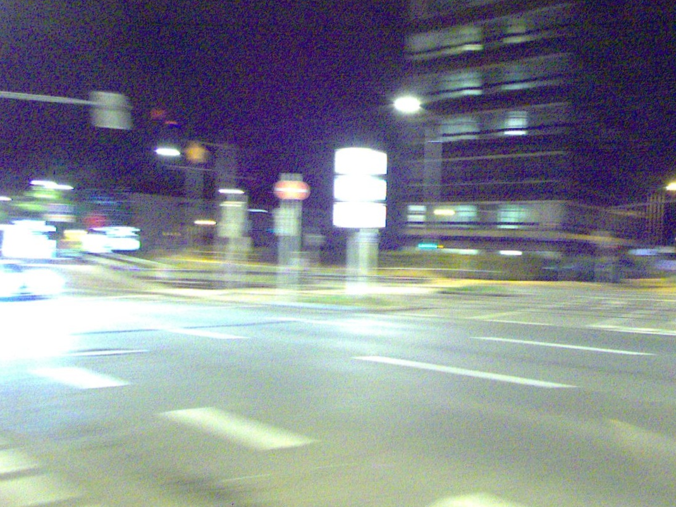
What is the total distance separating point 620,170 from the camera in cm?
6142

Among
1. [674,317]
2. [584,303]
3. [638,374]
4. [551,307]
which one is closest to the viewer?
[638,374]

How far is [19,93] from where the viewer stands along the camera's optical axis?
17.3 m

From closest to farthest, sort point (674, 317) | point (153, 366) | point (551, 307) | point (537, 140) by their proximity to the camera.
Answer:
point (153, 366) → point (674, 317) → point (551, 307) → point (537, 140)

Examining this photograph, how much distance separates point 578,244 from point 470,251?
41.4ft

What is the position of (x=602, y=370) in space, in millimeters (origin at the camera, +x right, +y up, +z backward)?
(3333, -1411, -7573)

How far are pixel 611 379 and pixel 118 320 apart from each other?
10.1 meters

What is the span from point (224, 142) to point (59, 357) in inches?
1029

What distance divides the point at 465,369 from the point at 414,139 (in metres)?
53.0

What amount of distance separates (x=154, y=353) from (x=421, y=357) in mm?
3708

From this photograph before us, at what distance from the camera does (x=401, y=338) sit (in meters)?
10.4

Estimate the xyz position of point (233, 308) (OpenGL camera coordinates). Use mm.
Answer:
(-2734, -1396, -16718)

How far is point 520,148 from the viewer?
5138cm

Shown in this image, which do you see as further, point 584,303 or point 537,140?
point 537,140

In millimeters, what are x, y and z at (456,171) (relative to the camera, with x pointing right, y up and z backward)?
(10645, 7016, -54932)

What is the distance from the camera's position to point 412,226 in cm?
5904

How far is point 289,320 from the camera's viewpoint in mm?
13465

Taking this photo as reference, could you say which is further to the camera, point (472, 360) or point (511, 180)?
point (511, 180)

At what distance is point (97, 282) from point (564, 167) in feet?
116

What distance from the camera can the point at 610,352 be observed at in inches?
349

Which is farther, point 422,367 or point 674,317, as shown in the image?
point 674,317

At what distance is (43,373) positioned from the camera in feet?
24.2

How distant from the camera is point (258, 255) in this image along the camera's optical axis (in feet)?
226
